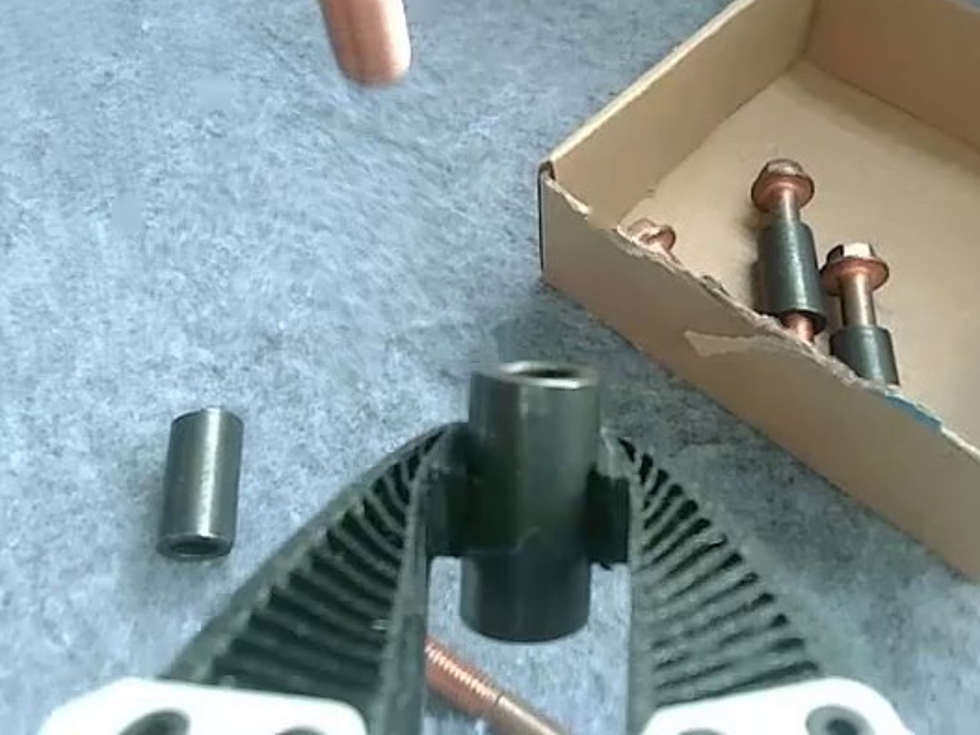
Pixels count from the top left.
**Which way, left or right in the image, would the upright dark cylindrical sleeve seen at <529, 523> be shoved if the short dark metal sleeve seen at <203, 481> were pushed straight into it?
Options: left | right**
right

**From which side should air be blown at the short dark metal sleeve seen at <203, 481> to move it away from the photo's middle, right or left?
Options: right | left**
right

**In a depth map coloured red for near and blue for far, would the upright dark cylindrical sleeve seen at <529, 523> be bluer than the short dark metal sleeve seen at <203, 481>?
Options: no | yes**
no

